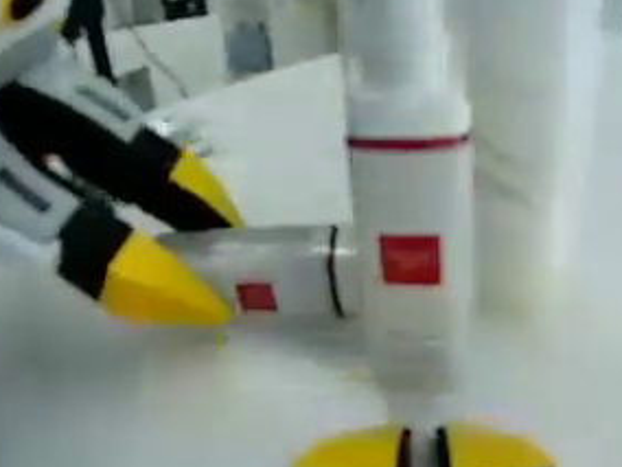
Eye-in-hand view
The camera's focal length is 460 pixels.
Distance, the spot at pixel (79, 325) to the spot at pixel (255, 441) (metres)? It's about 0.174 metres.
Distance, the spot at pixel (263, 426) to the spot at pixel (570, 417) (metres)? It's about 0.124 metres.
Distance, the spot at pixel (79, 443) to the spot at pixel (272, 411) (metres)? It's about 0.100 metres.
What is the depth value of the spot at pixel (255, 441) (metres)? Estimated at 0.175 metres.
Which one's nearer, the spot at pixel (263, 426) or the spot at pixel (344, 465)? The closer one is the spot at pixel (344, 465).
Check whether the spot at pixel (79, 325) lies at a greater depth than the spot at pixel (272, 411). Yep.
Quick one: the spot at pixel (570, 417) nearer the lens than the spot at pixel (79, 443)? Yep.
